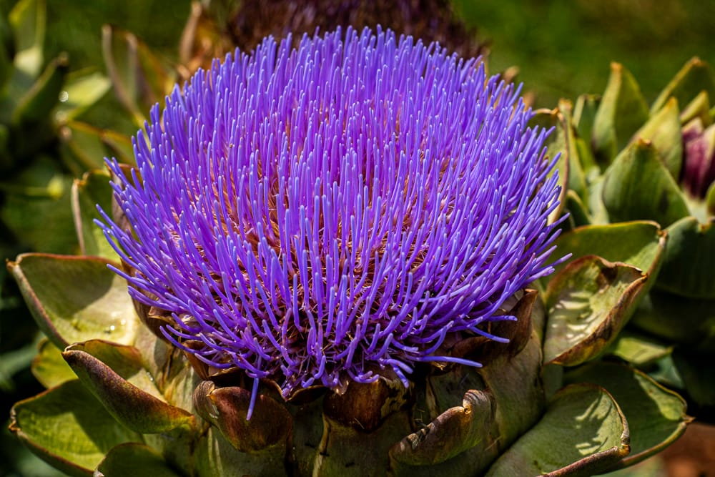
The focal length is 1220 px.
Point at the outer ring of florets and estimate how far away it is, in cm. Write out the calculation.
Position in the image: (336, 207)
Opposite edges: (111, 239), (554, 175)
Size in the image = √((554 − 111)² + (239 − 175)²) = 448 px
True size ≈ 10.1 cm
Distance = focal length × true size ÷ size in the image = 1220 × 10.1 ÷ 448 = 27.5 cm
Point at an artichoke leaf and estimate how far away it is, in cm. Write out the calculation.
Position in the image: (125, 387)
Opposite edges: (71, 345), (189, 427)
Size in the image = √((189 − 71)² + (427 − 345)²) = 144 px
True size ≈ 3.2 cm
Distance = focal length × true size ÷ size in the image = 1220 × 3.2 ÷ 144 = 27.1 cm
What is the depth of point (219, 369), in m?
0.269
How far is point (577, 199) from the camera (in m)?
0.315
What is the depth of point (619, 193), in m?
0.315
